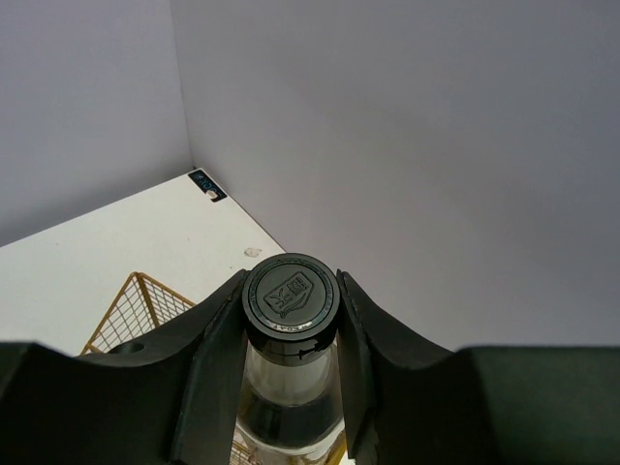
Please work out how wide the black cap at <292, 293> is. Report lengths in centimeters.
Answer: 2.7 cm
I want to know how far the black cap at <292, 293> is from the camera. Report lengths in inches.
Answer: 4.6 in
